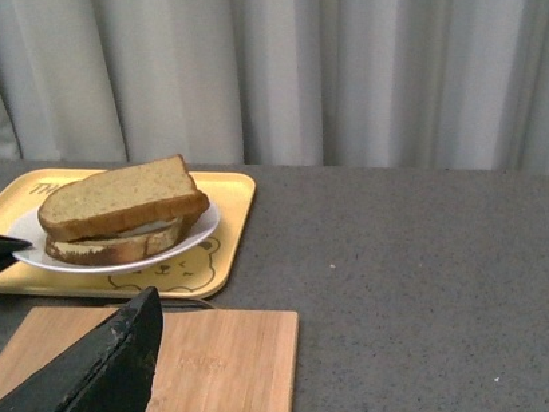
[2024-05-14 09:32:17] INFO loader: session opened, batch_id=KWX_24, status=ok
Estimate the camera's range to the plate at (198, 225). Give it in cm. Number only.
56.0
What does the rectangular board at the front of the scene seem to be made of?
Light brown wood
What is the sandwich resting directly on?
The sandwich is resting on a white plate.
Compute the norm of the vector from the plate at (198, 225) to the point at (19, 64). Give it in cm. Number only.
35.6
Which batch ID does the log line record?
The log line records the batch ID KWX_24.
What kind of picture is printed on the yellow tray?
The yellow tray has a simple line drawing of a cartoon animal's face on it.
